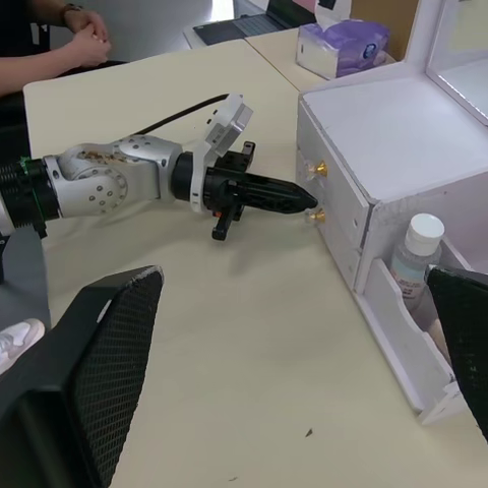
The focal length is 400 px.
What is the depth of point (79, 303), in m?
0.07
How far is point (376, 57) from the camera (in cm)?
66.2
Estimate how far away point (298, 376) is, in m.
0.31
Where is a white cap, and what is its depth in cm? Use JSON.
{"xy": [426, 231], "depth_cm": 26.1}
